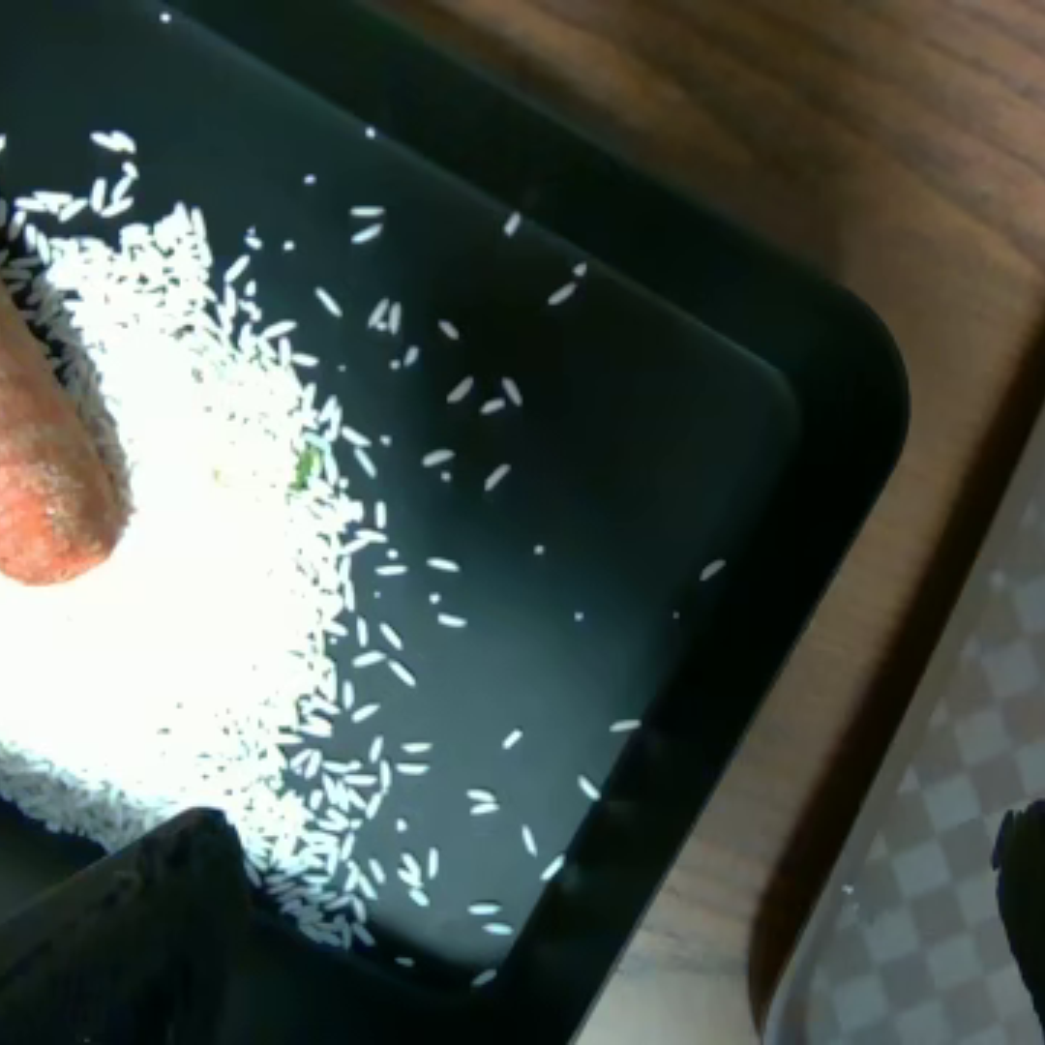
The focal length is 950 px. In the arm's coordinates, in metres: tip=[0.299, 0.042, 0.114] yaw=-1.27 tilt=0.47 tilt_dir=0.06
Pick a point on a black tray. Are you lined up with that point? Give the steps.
Black tray: pixel (709, 433)
Going straight down, the gripper lands at: (549, 668)
Gap right in the picture ≈ 0.036 m
Gap up in the picture ≈ 0.054 m
Picture right, in the arm's axes = (cos(yaw), sin(yaw)) = (cos(-1.27), sin(-1.27)) = (0.296, -0.955)
Picture up, in the arm's axes = (-sin(yaw), cos(yaw)) = (0.955, 0.296)
Move = gap right * picture right + gap up * picture up = 0.036 * (0.296, -0.955) + 0.054 * (0.955, 0.296) = (0.062, -0.018) m
Target = tip + move = (0.299, 0.042) + (0.062, -0.018) = (0.361, 0.024) m
Distance to move = sqrt(0.062^2 + (-0.018)^2) = 0.065 m
Lined up (within 0.02 m)? 0.065 >= 0.02, so no
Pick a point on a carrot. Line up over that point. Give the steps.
Carrot: pixel (24, 477)
Going straight down, the gripper lands at: (549, 668)
Gap right in the picture ≈ -0.101 m
Gap up in the picture ≈ 0.041 m
Picture right, in the arm's axes = (cos(yaw), sin(yaw)) = (cos(-1.27), sin(-1.27)) = (0.296, -0.955)
Picture up, in the arm's axes = (-sin(yaw), cos(yaw)) = (0.955, 0.296)
Move = gap right * picture right + gap up * picture up = -0.101 * (0.296, -0.955) + 0.041 * (0.955, 0.296) = (0.009, 0.109) m
Target = tip + move = (0.299, 0.042) + (0.009, 0.109) = (0.308, 0.151) m
Distance to move = sqrt(0.009^2 + 0.109^2) = 0.109 m
Lined up before the move (within 0.02 m)? 0.109 >= 0.02, so no
